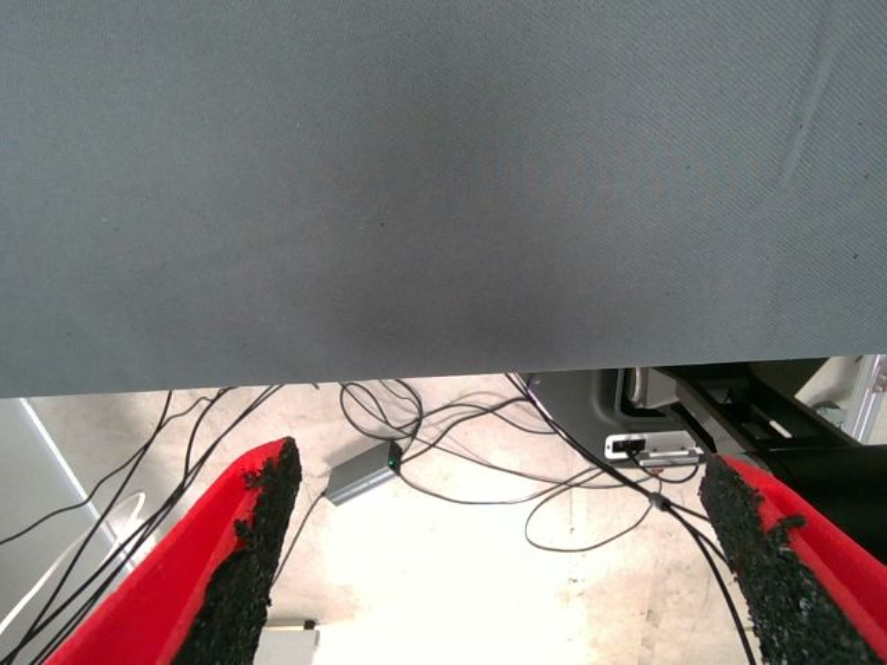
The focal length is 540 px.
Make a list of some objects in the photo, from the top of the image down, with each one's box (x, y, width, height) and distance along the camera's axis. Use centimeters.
- black metal frame: [660, 363, 227, 199]; 59.1 cm
- white power strip: [604, 431, 100, 37]; 96.6 cm

